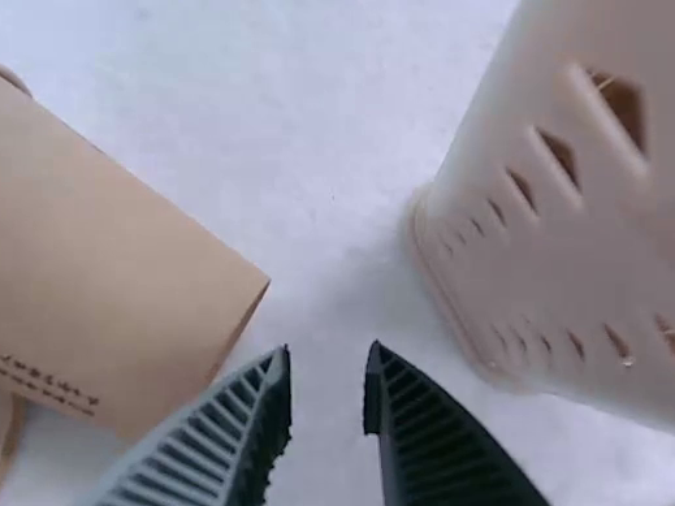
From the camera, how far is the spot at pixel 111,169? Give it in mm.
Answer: About 136 mm
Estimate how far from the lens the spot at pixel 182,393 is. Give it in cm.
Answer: About 12.4 cm
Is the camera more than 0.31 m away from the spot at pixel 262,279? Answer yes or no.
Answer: No
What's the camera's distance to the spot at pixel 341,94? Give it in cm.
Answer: About 18.3 cm
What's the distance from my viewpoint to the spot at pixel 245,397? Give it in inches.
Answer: About 4.6 in
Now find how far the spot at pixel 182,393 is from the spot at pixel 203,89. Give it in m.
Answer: About 0.099 m
